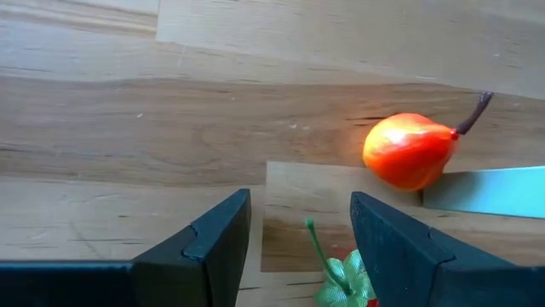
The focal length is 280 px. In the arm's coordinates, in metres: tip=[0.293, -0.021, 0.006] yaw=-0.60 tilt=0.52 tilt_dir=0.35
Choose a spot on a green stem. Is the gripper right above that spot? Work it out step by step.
Green stem: pixel (309, 222)
Where the gripper would land: (296, 203)
Gap right in the picture ≈ 0.005 m
Gap up in the picture ≈ -0.007 m
Picture right, in the arm's axes = (cos(yaw), sin(yaw)) = (cos(-0.60), sin(-0.60)) = (0.825, -0.565)
Picture up, in the arm's axes = (-sin(yaw), cos(yaw)) = (0.565, 0.825)
Move = gap right × picture right + gap up × picture up = 0.005 × (0.825, -0.565) + (-0.007) × (0.565, 0.825) = (0.000, -0.009) m
New position = tip + move = (0.293, -0.021) + (0.000, -0.009) = (0.293, -0.030) m
Distance to move = √(0.000² + (-0.009)²) = 0.009 m
Lined up (within 0.02 m)? 0.009 < 0.02, so yes
